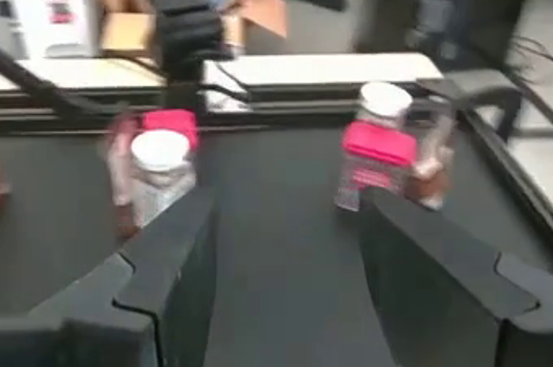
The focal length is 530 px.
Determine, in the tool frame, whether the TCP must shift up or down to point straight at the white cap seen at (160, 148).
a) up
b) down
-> b)
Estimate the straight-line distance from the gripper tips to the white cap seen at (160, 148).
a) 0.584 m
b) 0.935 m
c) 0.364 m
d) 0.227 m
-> c)
